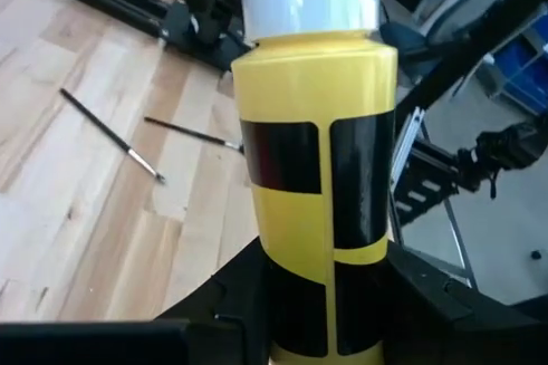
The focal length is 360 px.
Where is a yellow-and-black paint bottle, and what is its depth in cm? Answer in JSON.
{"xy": [315, 78], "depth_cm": 6.8}
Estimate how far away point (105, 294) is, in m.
0.310
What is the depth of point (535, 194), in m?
3.463
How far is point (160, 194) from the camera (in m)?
0.394
